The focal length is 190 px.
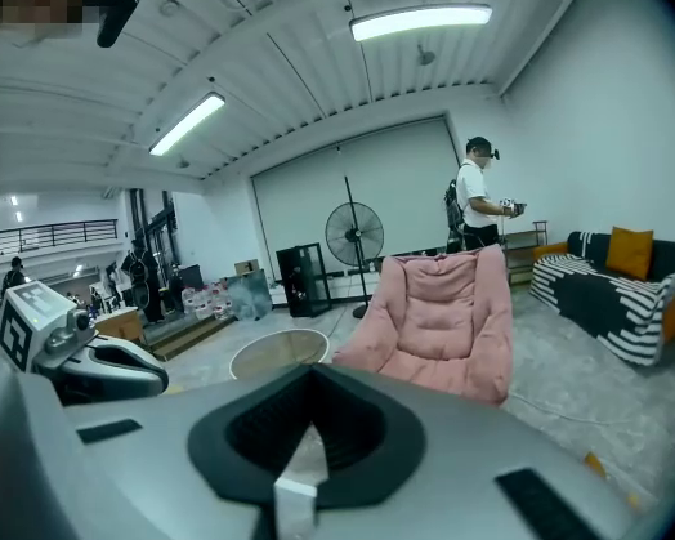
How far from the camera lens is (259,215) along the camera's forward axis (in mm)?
3399

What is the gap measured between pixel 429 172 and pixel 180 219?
522.5 cm

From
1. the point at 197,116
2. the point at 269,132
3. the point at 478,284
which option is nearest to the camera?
the point at 478,284

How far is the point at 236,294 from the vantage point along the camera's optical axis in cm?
295.4

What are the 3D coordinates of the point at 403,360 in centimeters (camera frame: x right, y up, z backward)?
(32.2, -42.6, -86.8)

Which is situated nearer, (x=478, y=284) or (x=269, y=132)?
(x=478, y=284)

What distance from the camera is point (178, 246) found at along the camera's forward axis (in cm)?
387.7

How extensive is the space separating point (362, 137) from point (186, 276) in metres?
3.93

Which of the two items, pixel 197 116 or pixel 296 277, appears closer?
pixel 197 116

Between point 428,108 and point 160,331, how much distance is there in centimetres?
510.7

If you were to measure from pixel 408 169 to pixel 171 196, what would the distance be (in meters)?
5.62

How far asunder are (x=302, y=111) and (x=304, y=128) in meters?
0.42

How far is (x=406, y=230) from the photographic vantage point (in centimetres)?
287.4

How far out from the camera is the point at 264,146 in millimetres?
2846

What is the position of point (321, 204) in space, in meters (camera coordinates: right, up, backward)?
(-0.253, 1.091, -3.100)

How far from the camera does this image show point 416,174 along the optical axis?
2681mm

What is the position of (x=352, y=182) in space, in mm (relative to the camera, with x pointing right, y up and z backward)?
(256, 1386, -2925)

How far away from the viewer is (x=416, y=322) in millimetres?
964

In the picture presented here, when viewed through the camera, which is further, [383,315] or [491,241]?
[491,241]

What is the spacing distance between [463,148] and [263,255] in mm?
3646

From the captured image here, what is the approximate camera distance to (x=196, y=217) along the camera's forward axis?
3.51 meters

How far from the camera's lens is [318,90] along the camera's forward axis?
6.176ft

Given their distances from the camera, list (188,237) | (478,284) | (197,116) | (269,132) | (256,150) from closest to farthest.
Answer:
(478,284) < (197,116) < (269,132) < (256,150) < (188,237)
